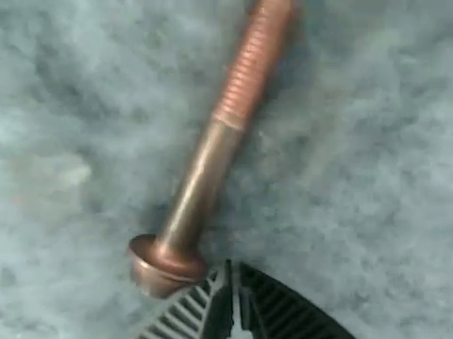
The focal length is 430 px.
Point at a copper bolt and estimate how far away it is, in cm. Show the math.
Pixel: (169, 263)
Edges: (148, 294), (288, 29)
Apparent size = sqrt((288 - 148)**2 + (294 - 29)**2) = 300 px
Real size ~ 7.7 cm
Distance from the camera = focal length * real size / apparent size = 430 * 7.7 / 300 = 11.0 cm
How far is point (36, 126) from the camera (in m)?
0.113
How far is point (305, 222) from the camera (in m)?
0.126
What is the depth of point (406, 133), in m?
0.112
